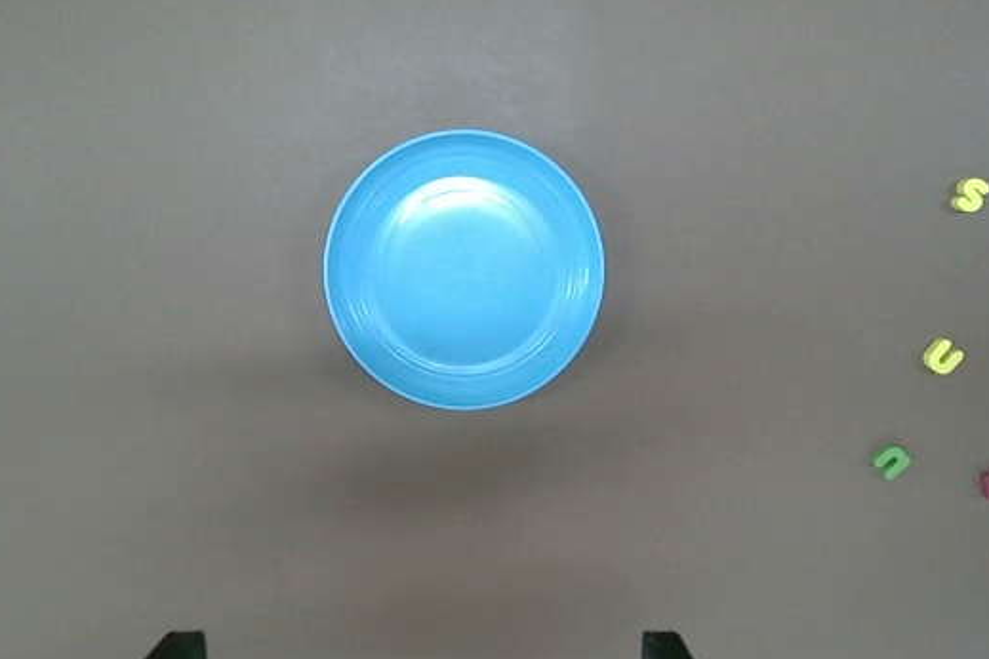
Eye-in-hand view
The blue plate @ column 467, row 269 is approximately 19.8 centimetres in width.
